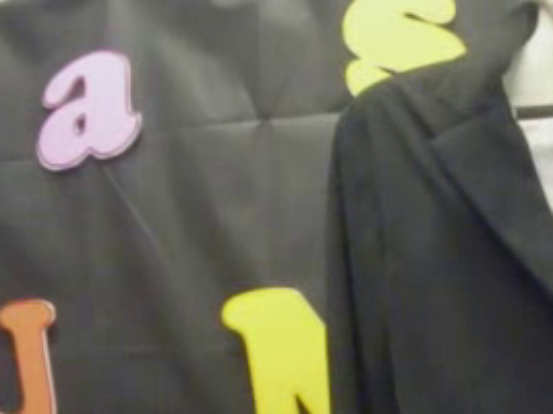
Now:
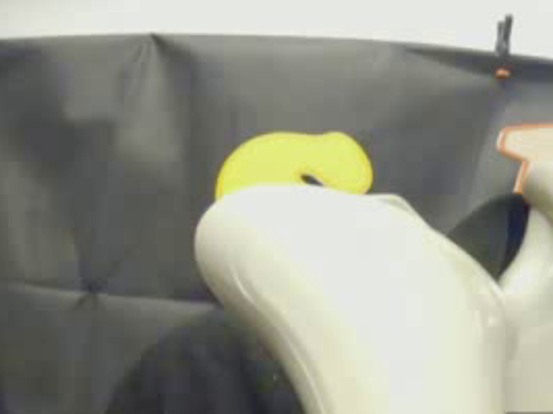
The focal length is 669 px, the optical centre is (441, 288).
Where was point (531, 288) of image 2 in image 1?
[539, 46]
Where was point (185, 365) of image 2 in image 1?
[381, 102]
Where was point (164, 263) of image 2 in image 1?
[315, 89]
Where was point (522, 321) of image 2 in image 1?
[534, 62]
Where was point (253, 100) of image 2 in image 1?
out of view
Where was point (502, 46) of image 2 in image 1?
out of view
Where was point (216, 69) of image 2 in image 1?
out of view
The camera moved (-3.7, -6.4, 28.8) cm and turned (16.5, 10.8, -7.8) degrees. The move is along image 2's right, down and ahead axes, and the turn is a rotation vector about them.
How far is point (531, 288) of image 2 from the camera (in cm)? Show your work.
Same point in image 1: (539, 46)
Lens distortion: too large to triangulate
Depth ≈ 28.4 cm
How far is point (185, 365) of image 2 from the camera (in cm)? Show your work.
Same point in image 1: (381, 102)
Lens distortion: too large to triangulate
Depth ≈ 23.3 cm
